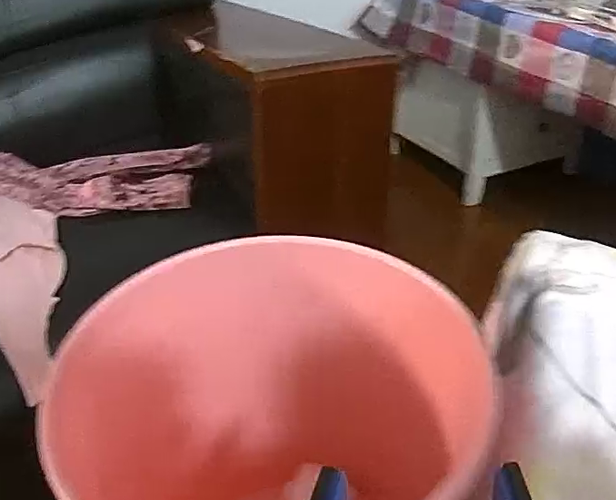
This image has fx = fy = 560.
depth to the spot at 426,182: 153 cm.
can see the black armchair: Yes.
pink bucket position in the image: 265,380
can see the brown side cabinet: Yes.
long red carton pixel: Not found.
